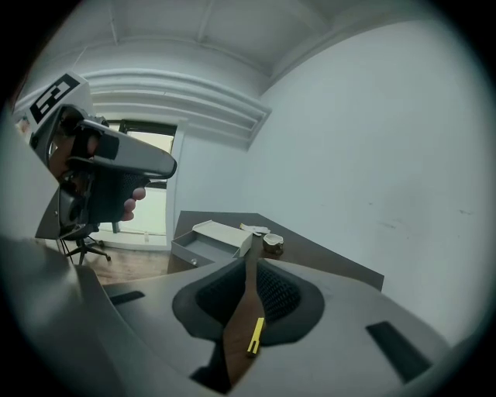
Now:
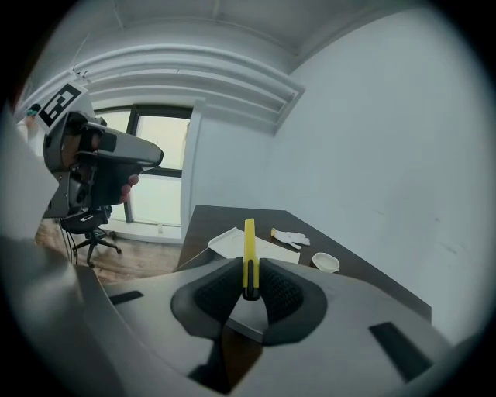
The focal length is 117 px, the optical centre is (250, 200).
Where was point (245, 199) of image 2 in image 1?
[224, 207]
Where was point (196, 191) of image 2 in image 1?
[179, 200]
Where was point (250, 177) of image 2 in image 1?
[228, 187]
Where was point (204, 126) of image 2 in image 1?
[186, 142]
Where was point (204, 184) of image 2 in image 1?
[187, 194]
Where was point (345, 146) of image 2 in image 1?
[297, 158]
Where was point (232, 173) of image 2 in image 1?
[211, 184]
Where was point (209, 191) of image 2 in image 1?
[192, 201]
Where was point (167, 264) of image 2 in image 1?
[155, 268]
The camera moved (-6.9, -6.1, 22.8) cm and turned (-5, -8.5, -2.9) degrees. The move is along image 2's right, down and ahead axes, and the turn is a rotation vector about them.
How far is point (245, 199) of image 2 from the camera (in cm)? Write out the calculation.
Match in image 1: (224, 207)
Lens distortion: small
With the camera's turn undone = (224, 207) rotated by (5, 8.5, 2.9) degrees = (242, 196)
Parallax in x = 242 − 245 = -3 px, too small to triangulate
Depth ≈ 163.7 cm
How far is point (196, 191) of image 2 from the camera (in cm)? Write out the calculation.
Match in image 1: (179, 200)
Lens distortion: too large to triangulate
Depth ≈ 140.9 cm
